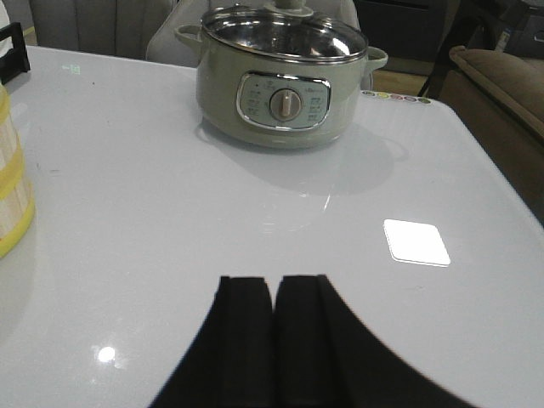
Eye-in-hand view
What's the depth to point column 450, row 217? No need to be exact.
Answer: 53 centimeters
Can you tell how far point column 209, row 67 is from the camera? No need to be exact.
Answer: 56 centimeters
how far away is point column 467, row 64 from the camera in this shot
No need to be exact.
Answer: 149 centimeters
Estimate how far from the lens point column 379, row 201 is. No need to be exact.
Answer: 54 centimeters
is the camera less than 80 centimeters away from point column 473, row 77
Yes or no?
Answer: no
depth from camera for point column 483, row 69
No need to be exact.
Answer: 141 centimeters
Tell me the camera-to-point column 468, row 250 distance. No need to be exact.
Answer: 48 centimeters
